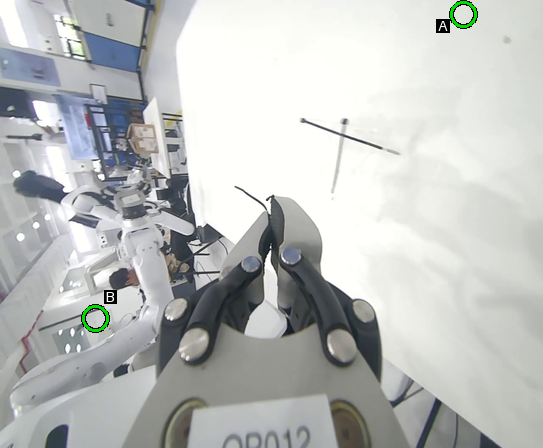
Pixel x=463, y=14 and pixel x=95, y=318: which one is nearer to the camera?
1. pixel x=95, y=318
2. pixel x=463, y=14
2
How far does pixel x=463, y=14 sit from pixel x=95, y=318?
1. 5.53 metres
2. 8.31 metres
1
